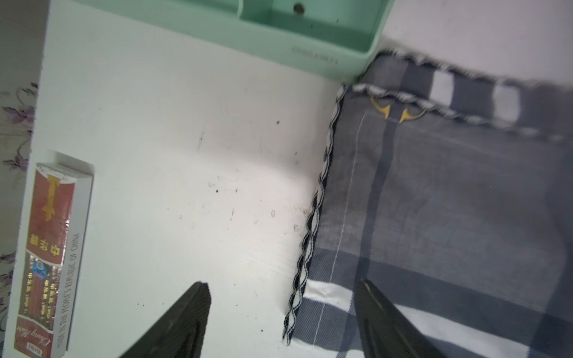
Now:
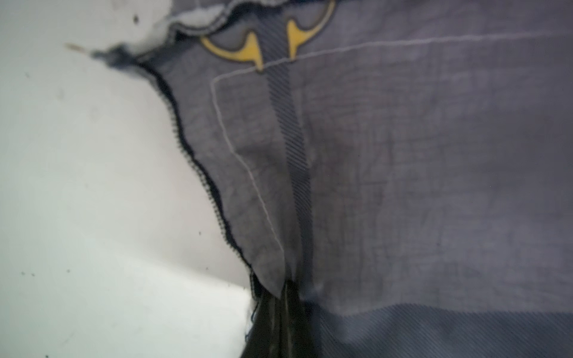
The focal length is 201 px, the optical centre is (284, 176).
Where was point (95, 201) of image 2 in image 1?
[187, 266]
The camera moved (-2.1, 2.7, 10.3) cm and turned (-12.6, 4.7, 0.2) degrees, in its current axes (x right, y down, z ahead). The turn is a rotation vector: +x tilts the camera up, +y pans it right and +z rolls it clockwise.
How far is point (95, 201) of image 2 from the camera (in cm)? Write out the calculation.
Match in image 1: (187, 266)
Lens distortion: small
With the camera's turn undone = (187, 266) rotated by (12.6, -4.7, -0.2) degrees = (174, 220)
Parallax in x = 174 − 95 = 79 px
Pixels from centre = 174 − 284 = -110 px
Depth = (focal length × move right − pixels from centre × move ahead) ÷ parallax = (201 × (-2.1) − (-110) × 10.3) ÷ 79 = (-422.1 − (-1133)) ÷ 79 = 710.9 ÷ 79 = 9.0 cm
